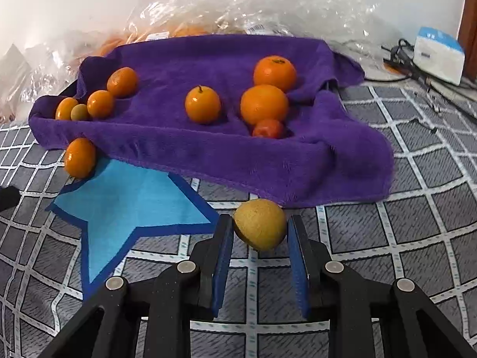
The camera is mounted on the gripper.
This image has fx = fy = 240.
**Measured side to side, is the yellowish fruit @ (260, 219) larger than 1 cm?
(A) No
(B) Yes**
(B)

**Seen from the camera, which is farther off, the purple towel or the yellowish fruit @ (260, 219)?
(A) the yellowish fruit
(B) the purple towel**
(B)

